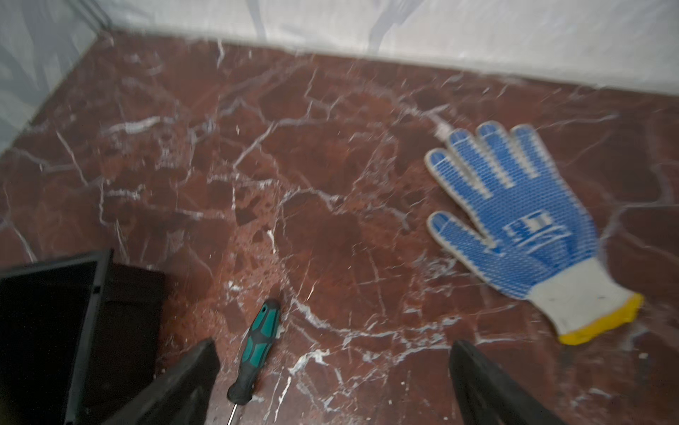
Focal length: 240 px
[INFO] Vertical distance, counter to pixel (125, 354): 4.1 cm
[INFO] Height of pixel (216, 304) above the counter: 0.0 cm
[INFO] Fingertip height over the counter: 15.4 cm
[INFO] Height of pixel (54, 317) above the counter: 1.7 cm
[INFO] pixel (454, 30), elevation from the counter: 1.8 cm
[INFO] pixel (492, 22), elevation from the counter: 3.0 cm
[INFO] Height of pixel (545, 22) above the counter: 3.4 cm
